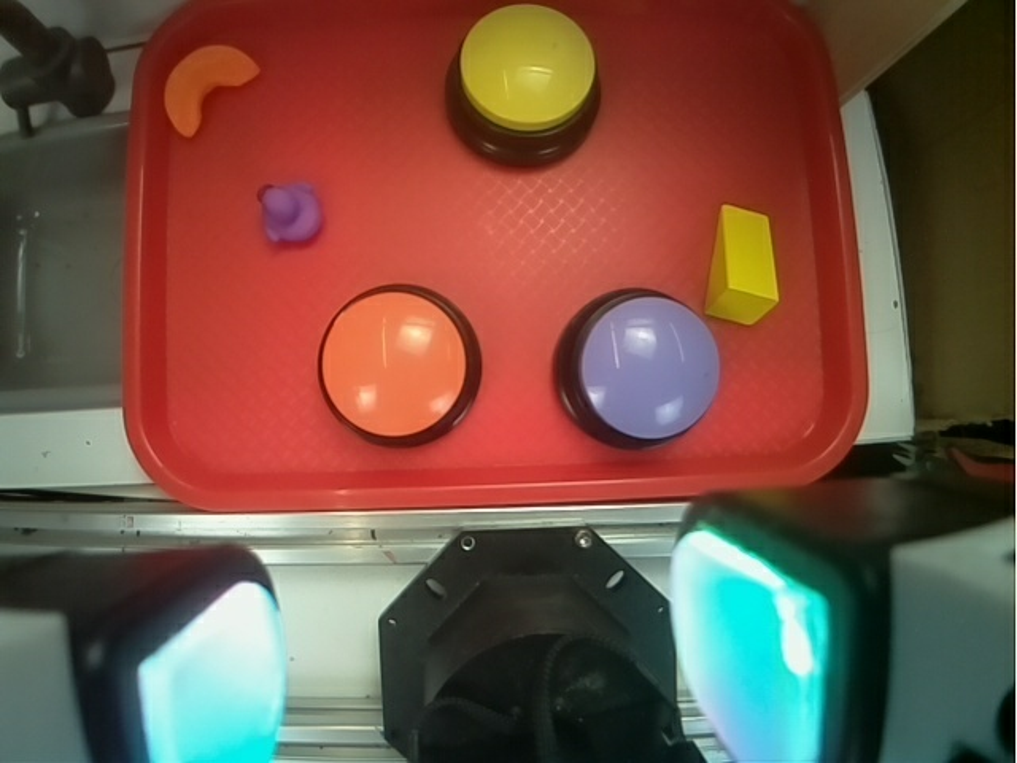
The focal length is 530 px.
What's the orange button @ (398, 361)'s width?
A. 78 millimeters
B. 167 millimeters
A
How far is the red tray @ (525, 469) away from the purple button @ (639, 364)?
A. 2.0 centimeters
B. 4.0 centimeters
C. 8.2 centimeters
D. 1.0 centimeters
C
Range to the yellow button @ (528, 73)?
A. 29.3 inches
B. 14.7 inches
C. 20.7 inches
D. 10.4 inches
D
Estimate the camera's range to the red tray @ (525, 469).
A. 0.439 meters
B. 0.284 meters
B
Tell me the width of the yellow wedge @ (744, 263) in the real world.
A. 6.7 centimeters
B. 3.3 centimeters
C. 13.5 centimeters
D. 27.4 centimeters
B
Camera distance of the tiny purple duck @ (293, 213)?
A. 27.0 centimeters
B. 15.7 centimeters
A
